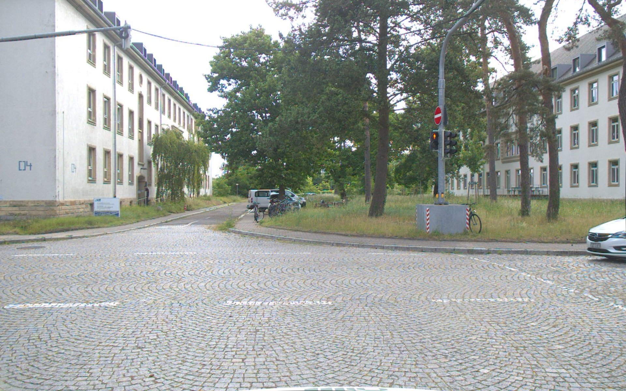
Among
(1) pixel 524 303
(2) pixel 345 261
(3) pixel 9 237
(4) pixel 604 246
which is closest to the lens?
(1) pixel 524 303

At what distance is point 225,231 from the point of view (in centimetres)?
2195

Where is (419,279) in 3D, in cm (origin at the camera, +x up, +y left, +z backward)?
(-147, -181, -937)

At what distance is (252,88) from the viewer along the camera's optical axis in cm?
3453

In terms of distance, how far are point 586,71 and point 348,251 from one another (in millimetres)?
42302

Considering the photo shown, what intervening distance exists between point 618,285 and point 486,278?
212 centimetres

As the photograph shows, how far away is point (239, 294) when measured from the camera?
8.02m

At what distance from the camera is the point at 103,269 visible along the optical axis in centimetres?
1059

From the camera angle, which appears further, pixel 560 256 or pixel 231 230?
pixel 231 230

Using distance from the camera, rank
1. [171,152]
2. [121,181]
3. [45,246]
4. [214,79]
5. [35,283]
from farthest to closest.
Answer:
1. [171,152]
2. [121,181]
3. [214,79]
4. [45,246]
5. [35,283]

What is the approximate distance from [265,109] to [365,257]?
2769 centimetres

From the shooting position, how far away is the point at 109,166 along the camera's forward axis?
36330mm

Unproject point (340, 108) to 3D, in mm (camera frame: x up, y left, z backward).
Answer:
(3166, -895, -20985)

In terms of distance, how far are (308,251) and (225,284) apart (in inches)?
209

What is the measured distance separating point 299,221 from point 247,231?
2397mm

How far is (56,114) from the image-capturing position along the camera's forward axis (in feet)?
90.2

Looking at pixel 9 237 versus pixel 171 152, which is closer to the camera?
pixel 9 237

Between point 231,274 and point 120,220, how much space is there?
19.3 metres

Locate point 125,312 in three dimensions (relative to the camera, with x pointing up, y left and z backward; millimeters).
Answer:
(-1485, 2480, -6787)

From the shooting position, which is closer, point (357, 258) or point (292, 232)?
point (357, 258)

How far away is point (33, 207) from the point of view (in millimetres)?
27406

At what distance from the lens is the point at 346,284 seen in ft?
29.0

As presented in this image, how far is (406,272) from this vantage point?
33.2ft
